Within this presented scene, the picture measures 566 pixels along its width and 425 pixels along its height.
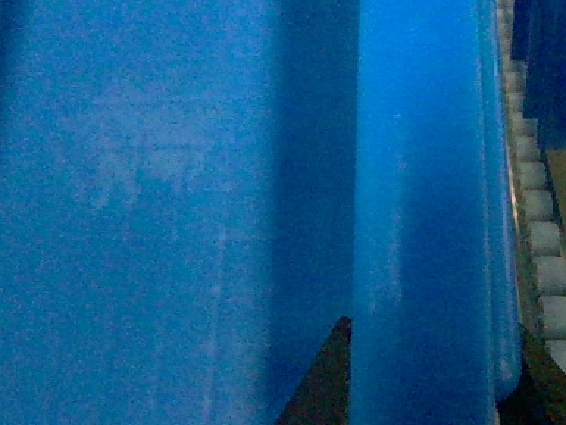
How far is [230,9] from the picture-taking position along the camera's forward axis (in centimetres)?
28.2

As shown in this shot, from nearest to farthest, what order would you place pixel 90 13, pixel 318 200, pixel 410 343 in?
pixel 410 343 < pixel 318 200 < pixel 90 13

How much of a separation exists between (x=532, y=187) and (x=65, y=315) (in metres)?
0.382

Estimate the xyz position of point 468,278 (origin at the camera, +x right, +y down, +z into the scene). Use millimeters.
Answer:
(21, 8, 67)

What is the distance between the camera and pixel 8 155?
286 millimetres

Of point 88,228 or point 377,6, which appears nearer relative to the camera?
point 377,6

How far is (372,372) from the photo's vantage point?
0.067 metres

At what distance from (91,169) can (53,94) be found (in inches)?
1.77

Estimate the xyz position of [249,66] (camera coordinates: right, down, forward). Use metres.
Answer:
(-0.015, -0.066, 0.271)

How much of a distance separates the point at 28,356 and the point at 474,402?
222 mm

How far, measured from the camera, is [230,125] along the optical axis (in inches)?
10.43

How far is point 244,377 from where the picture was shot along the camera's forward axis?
226 millimetres

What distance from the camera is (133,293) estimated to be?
9.65 inches

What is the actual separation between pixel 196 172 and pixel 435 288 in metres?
0.204

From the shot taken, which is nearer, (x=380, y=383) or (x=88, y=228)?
(x=380, y=383)

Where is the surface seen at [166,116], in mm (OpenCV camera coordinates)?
(-51, -43, 273)

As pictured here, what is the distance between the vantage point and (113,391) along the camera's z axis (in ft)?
0.772

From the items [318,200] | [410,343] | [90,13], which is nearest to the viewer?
[410,343]

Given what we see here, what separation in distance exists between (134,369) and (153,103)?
0.116m

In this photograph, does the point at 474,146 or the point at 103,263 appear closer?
the point at 474,146

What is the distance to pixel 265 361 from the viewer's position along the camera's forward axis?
0.749 ft

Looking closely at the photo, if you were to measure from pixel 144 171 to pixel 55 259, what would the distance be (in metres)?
0.051

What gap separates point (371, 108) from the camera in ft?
0.241
